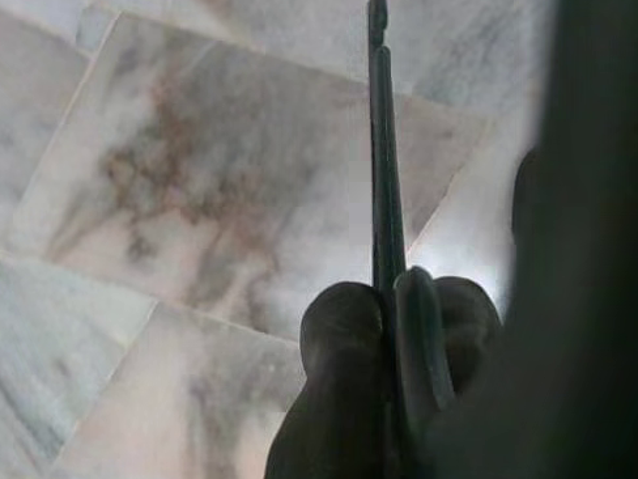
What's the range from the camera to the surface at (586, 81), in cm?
Estimated at 8.4 cm.
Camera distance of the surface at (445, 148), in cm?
Its depth is about 55.3 cm.
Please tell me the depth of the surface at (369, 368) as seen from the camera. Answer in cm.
It's roughly 7.8 cm from the lens.
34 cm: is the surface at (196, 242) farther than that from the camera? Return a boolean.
true
